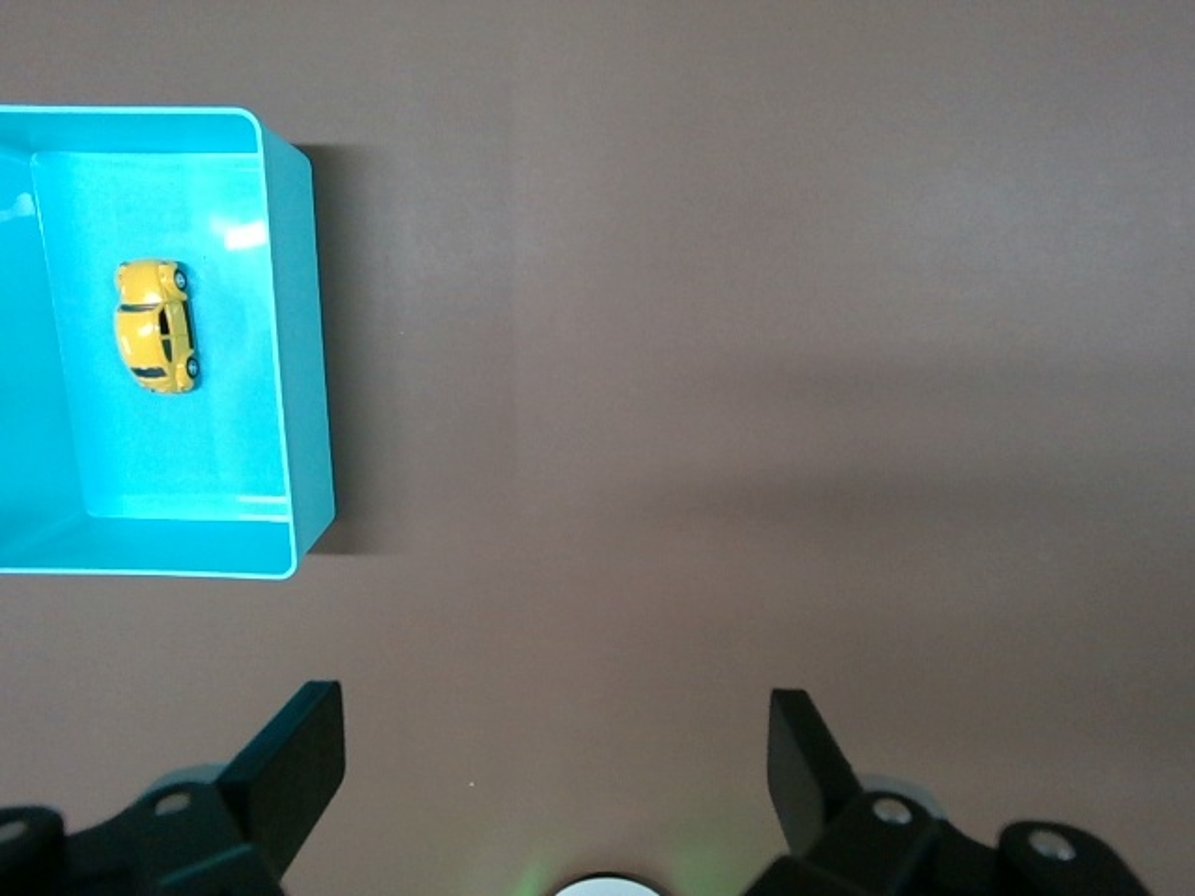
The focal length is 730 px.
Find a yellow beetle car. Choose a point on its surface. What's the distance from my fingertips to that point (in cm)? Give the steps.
Where the fingertips would meet: pixel (557, 729), depth ~ 16.4 cm
Yellow beetle car: pixel (155, 336), depth ~ 56.0 cm
Forward = object depth - fingertip depth = 56.0 - 16.4 = 39.6 cm
Right of the fingertips ~ -33.9 cm
Down from the fingertips ~ -15.5 cm
Straight-line distance = sqrt(forward**2 + right**2 + down**2) = sqrt(39.6**2 + (-33.9)**2 + (-15.5)**2) = 54.4 cm
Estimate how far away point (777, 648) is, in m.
0.642
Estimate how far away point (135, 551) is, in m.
0.570
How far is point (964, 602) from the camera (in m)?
0.629
